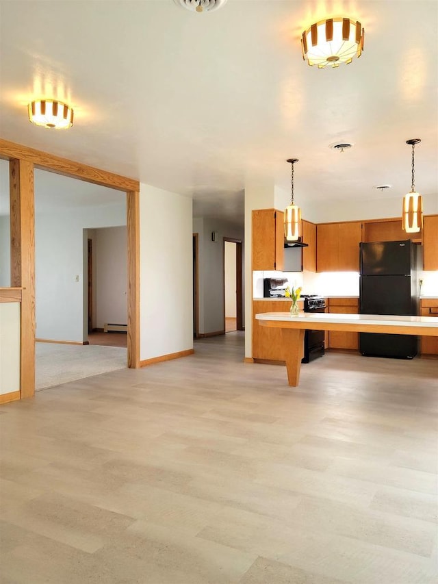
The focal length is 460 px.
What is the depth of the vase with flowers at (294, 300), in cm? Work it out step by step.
Edges: (293, 285), (291, 314)
True span: about 30.8 cm
Span in pixels = sqrt((293 - 291)^2 + (314 - 285)^2) = 29 px
Distance from the camera = focal length * true span / span in pixels = 460 * 30.8 / 29 = 488.6 cm
